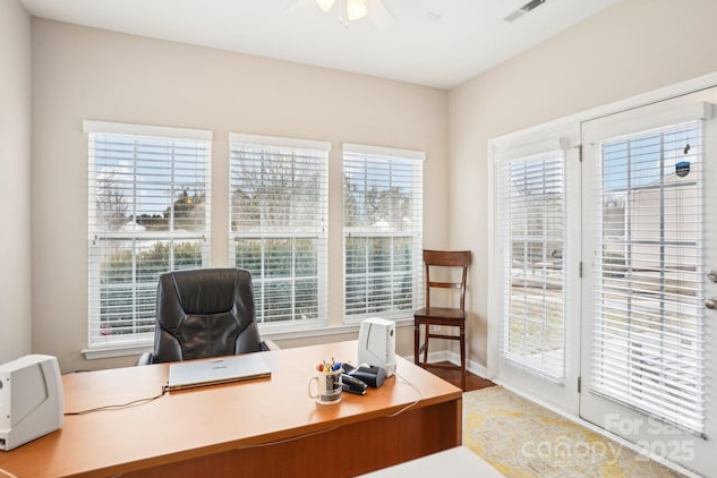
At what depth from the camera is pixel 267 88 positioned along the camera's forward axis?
335 cm

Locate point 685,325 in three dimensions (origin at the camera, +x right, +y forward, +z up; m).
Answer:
(1.78, 2.19, -0.47)

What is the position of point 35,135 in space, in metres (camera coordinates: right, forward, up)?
(-2.17, 2.70, 0.70)

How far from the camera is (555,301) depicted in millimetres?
3001

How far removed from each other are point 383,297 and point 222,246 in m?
1.55

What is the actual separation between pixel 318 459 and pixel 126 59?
9.79 ft

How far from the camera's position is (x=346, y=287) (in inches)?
145

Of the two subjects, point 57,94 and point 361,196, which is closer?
point 57,94

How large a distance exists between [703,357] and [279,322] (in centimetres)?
281

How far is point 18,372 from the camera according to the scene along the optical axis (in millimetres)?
1204

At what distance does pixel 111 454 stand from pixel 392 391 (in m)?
0.96

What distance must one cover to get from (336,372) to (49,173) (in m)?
2.53

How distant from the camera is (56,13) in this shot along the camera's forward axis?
2650 millimetres

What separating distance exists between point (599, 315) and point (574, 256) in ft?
1.41

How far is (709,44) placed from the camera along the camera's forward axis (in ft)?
6.91

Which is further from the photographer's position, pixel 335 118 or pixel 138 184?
pixel 335 118

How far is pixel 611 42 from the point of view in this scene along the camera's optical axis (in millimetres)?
2580

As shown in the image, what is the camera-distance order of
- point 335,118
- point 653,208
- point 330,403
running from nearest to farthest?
point 330,403
point 653,208
point 335,118

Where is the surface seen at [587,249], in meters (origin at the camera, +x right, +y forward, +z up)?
(1.57, 2.77, -0.07)

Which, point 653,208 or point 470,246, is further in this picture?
point 470,246

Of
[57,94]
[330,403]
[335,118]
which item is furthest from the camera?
[335,118]

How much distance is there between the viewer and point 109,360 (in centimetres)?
292

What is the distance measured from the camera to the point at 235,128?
10.6ft
